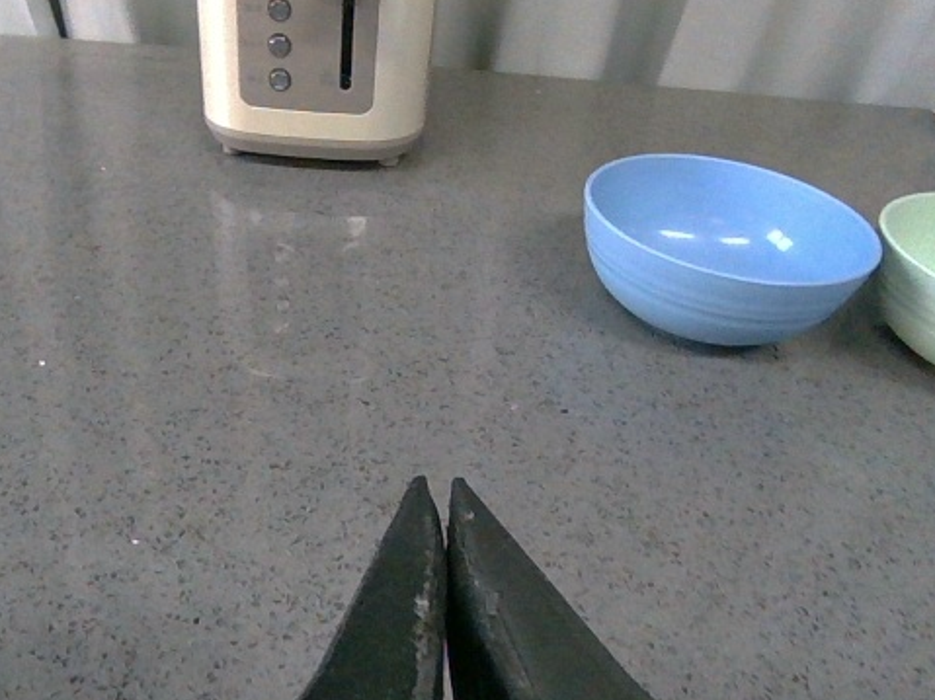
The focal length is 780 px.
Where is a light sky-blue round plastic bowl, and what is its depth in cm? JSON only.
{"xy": [731, 244], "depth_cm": 41.9}
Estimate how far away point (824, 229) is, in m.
0.38
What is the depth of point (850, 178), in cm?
56.1
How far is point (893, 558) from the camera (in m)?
0.27
